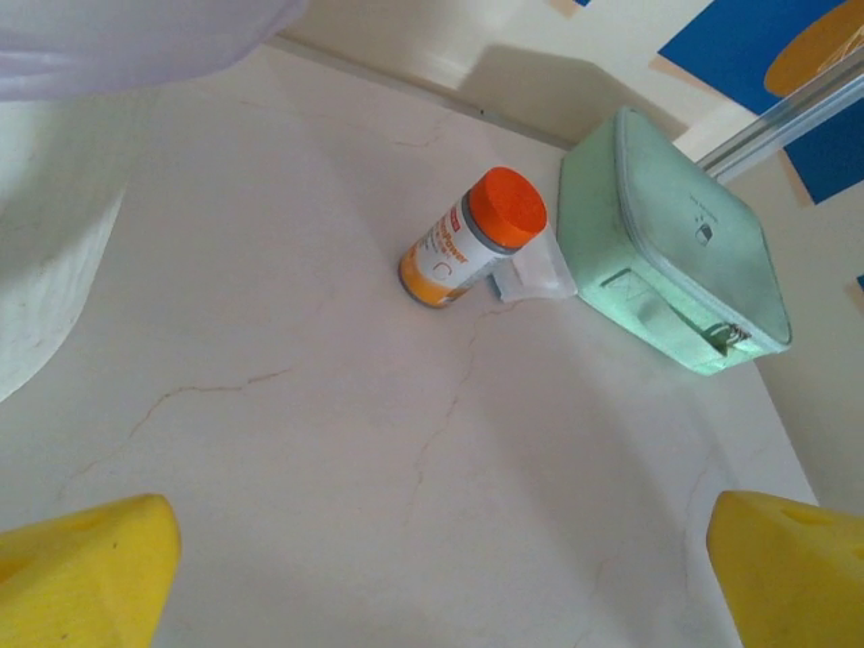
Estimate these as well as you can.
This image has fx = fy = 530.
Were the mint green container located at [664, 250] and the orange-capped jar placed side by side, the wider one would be the mint green container.
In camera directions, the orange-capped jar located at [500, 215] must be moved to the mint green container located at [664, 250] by 164 millimetres right, 1 millimetre down and 145 millimetres forward.
